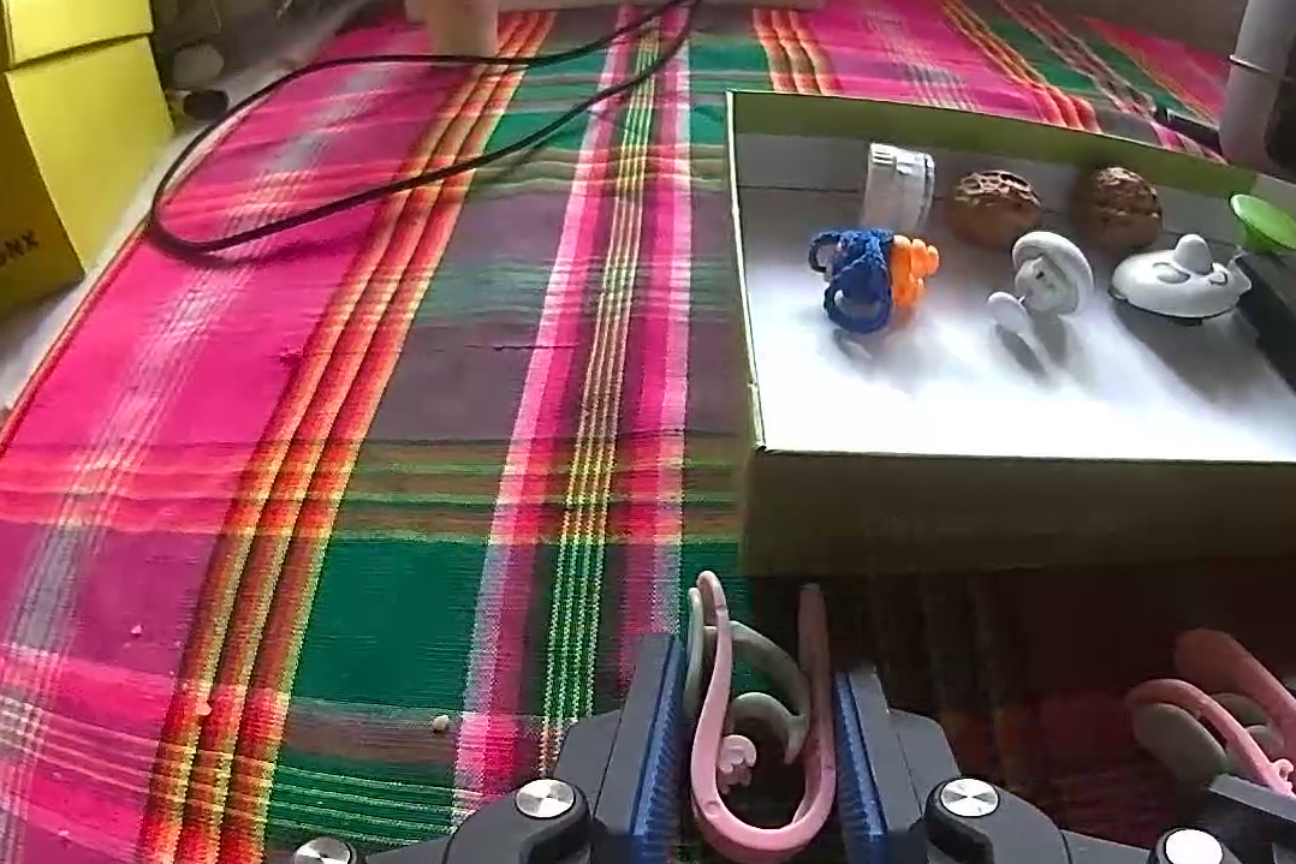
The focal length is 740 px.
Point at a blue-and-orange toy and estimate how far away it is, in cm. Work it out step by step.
Pixel: (875, 272)
Edge pixels: (874, 228), (874, 332)
Apparent size = 332 - 228 = 104 px
True size ~ 2.6 cm
Depth = focal length * true size / apparent size = 740 * 2.6 / 104 = 18.5 cm
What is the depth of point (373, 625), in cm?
12.8
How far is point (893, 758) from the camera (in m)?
0.086
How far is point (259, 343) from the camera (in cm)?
17.3
